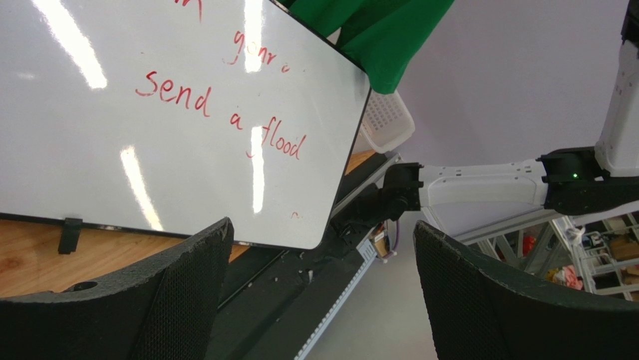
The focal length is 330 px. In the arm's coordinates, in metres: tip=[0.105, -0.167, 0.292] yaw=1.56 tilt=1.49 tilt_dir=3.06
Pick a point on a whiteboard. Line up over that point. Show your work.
Whiteboard: at (182, 104)
Going straight down, the gripper lands at: (130, 316)
Gap right in the image: about -0.042 m (measured in the arm's xy plane; from this camera angle, the point appears right of the landing spot)
Gap up in the image: about 0.190 m
Image right, in the arm's axes = (cos(yaw), sin(yaw)) = (cos(1.56), sin(1.56)) = (0.011, 1.000)
Image up, in the arm's axes = (-sin(yaw), cos(yaw)) = (-1.000, 0.011)
Move = gap right * image right + gap up * image up = -0.042 * (0.011, 1.000) + 0.190 * (-1.000, 0.011) = (-0.190, -0.040) m
New position = tip + move = (0.105, -0.167) + (-0.190, -0.040) = (-0.085, -0.207) m
Length of the move = sqrt((-0.190)^2 + (-0.040)^2) = 0.194 m
Already lined up (within 0.02 m)? 0.194 >= 0.02, so no
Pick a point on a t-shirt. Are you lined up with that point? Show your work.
T-shirt: at (387, 26)
Going straight down, the gripper lands at: (130, 316)
Gap right in the image: about 0.138 m
Gap up in the image: about 0.360 m
Image right, in the arm's axes = (cos(yaw), sin(yaw)) = (cos(1.56), sin(1.56)) = (0.011, 1.000)
Image up, in the arm's axes = (-sin(yaw), cos(yaw)) = (-1.000, 0.011)
Move = gap right * image right + gap up * image up = 0.138 * (0.011, 1.000) + 0.360 * (-1.000, 0.011) = (-0.358, 0.142) m
New position = tip + move = (0.105, -0.167) + (-0.358, 0.142) = (-0.253, -0.025) m
Length of the move = sqrt((-0.358)^2 + 0.142^2) = 0.385 m
Lined up (within 0.02 m)? 0.385 >= 0.02, so no
